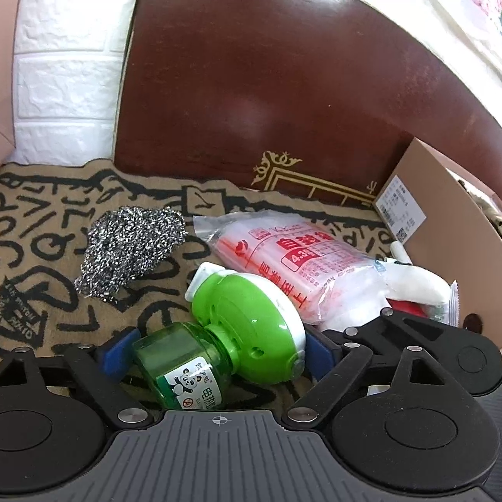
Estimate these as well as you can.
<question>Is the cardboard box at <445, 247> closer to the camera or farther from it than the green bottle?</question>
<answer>farther</answer>
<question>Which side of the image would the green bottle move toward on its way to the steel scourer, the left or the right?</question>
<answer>left</answer>
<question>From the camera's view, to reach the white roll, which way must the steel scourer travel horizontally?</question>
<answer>right</answer>
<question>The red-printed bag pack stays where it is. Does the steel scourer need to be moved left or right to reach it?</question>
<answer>right</answer>
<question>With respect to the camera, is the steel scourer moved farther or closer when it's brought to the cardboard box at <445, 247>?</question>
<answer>farther</answer>
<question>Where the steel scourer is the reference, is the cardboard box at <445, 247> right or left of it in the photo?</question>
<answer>right</answer>
